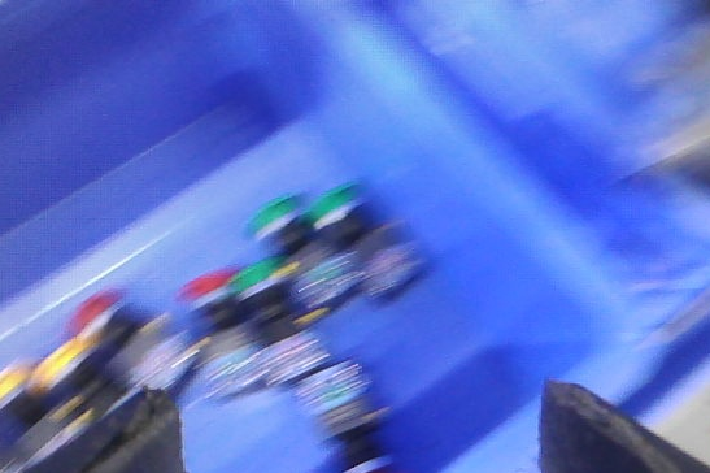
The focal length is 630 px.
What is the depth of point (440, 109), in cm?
27.3
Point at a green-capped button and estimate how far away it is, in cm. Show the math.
Position in the image: (264, 269)
Edge pixels: (231, 287), (279, 261)
Size in pixels = √((279 - 231)² + (287 - 261)²) = 55 px
True size ≈ 3.4 cm
Depth = focal length · true size / size in pixels = 630 · 3.4 / 55 = 38.9 cm
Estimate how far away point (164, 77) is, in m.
0.415
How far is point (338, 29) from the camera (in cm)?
29.5
